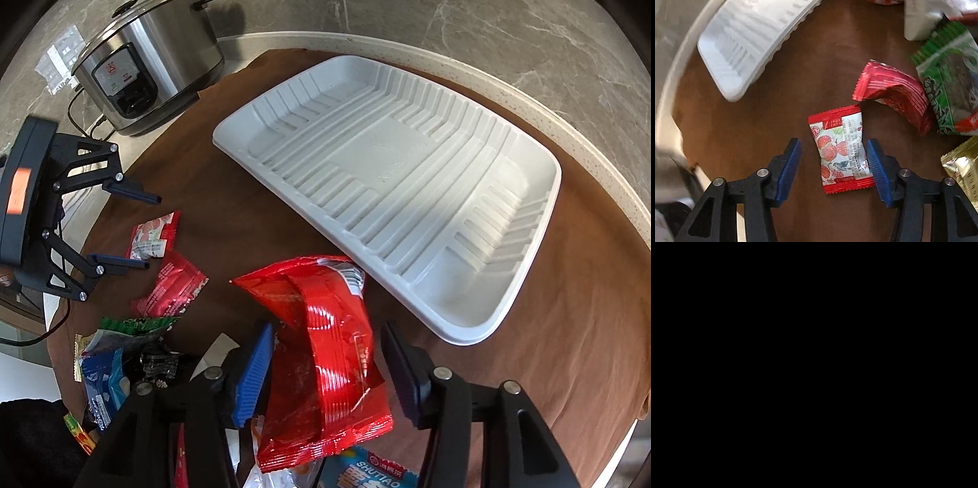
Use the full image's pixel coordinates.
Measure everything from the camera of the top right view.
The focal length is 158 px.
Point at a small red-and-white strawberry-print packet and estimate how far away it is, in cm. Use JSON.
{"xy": [842, 149], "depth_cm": 12.1}
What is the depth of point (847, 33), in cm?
15.3
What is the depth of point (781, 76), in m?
0.158
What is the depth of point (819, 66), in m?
0.151
